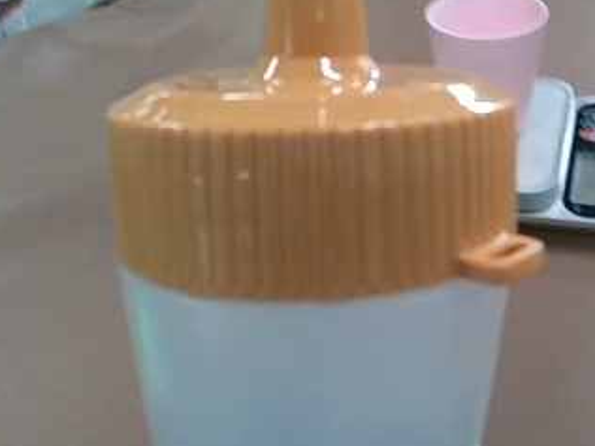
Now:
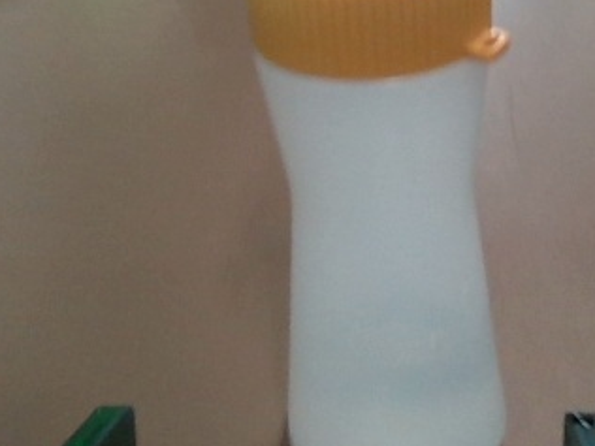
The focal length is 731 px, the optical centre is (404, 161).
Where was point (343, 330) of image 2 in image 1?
out of view
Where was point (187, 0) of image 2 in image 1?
hidden
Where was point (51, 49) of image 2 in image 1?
hidden
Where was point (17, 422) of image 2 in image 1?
out of view
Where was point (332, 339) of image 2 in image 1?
out of view
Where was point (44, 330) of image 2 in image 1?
out of view
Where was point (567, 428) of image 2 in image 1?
on the gripper
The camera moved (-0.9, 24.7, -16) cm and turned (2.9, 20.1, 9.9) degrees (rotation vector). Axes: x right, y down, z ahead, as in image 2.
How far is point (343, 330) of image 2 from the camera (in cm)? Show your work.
Match in image 1: out of view, so can't triangulate
Estimated depth: about 18.8 cm
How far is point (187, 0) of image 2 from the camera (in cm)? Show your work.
Match in image 1: hidden, so can't triangulate
Estimated depth: about 56.3 cm
